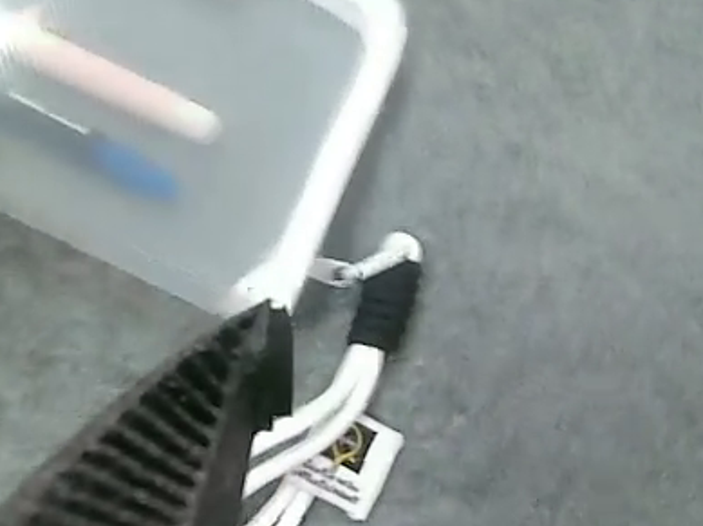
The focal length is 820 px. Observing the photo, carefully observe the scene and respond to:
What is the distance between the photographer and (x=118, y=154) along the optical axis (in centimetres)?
25.3

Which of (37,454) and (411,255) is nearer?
(37,454)

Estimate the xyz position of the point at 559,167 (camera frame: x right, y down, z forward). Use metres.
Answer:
(0.075, -0.035, 0.296)

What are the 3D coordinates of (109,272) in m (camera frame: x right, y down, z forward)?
(-0.072, 0.003, 0.246)

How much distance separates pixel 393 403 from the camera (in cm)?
26.4

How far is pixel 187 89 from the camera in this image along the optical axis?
26.2 cm

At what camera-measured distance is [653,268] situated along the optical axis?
30.0cm

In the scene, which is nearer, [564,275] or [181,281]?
[181,281]

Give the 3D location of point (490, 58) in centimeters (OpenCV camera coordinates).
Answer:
(5.1, -7.5, 29.6)

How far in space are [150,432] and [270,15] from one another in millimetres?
202

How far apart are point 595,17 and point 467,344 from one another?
5.49 inches

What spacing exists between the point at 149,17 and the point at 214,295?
9.3 cm

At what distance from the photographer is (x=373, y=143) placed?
0.277m

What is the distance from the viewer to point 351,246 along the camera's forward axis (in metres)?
0.269

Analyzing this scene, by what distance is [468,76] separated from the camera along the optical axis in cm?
29.2

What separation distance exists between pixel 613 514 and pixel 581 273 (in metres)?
0.081

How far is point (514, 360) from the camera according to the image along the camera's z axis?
27.8cm

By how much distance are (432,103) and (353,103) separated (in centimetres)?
2.9

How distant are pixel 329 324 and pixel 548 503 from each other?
93 mm

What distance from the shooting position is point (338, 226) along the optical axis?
26.9 cm
